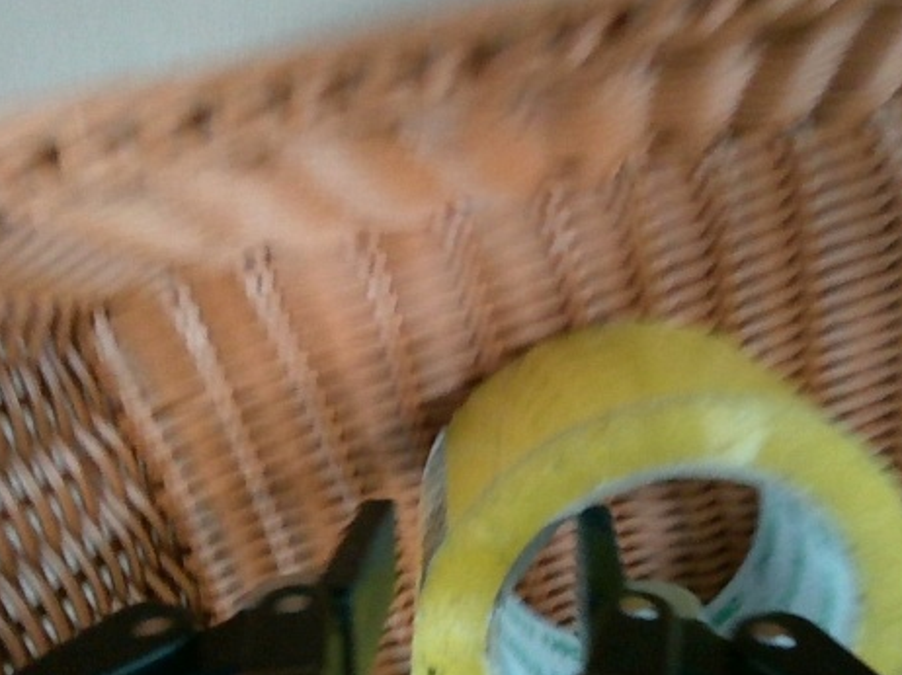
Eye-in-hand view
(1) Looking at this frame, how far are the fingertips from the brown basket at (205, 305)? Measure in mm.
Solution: 92 millimeters.
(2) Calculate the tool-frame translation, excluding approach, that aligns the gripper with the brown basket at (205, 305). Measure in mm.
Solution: Left 70 millimeters, up 55 millimeters.
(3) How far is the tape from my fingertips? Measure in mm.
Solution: 50 millimeters.
